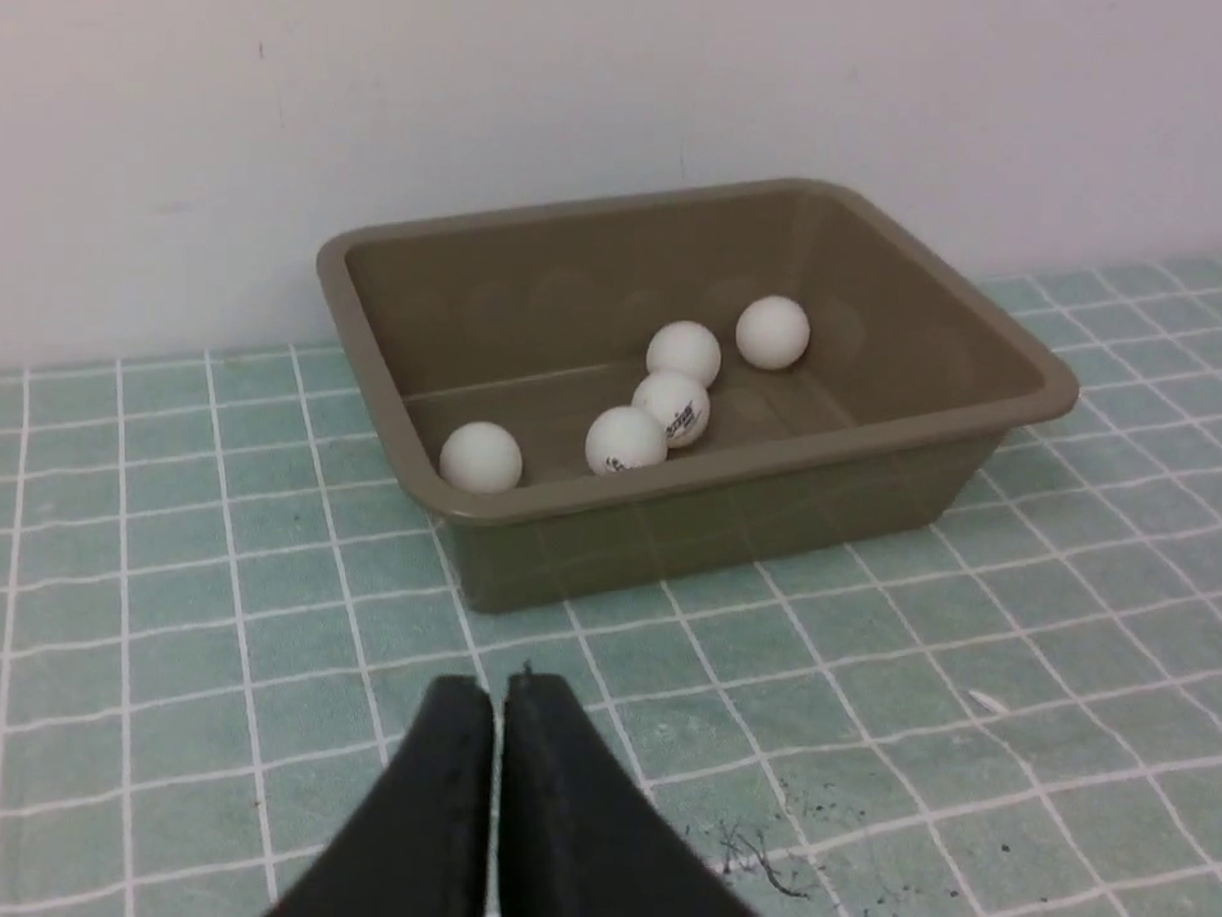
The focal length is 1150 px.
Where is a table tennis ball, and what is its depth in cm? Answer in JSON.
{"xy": [773, 326], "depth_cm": 63.0}
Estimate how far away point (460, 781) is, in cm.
9.2
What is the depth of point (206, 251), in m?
0.62
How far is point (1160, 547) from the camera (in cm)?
55.8
